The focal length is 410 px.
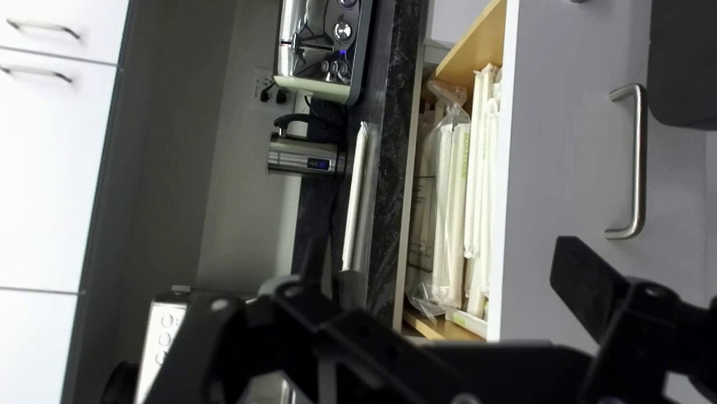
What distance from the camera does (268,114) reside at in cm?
112.5

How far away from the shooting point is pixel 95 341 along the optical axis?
2.788 feet

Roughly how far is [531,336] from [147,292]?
39.83 inches

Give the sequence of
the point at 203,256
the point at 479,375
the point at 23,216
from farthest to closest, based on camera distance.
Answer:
the point at 203,256
the point at 23,216
the point at 479,375

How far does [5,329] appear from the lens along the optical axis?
710mm

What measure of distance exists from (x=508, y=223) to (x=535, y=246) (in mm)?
25

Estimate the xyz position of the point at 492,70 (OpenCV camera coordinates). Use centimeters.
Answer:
(16.6, -16.8, 52.2)

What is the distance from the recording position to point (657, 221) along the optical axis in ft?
0.98

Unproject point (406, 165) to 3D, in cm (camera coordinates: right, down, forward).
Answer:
(5.7, -4.9, 53.2)

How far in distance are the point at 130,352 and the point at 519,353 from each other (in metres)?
1.16

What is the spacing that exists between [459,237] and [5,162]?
792 millimetres

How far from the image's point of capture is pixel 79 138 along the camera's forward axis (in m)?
0.75

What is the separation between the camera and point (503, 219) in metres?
0.28

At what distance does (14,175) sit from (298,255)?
2.040ft

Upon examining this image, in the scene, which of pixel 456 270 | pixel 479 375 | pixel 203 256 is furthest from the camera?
pixel 203 256

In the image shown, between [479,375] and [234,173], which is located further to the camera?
[234,173]

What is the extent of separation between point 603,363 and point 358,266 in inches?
19.13

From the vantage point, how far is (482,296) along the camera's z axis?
0.49 m

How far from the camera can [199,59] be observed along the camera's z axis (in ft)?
3.61

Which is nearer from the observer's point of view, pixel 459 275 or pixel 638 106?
pixel 638 106

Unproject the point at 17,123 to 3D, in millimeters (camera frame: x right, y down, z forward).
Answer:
(-617, -142, 737)

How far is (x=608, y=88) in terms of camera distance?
30.6 centimetres

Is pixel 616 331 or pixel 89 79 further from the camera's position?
pixel 89 79
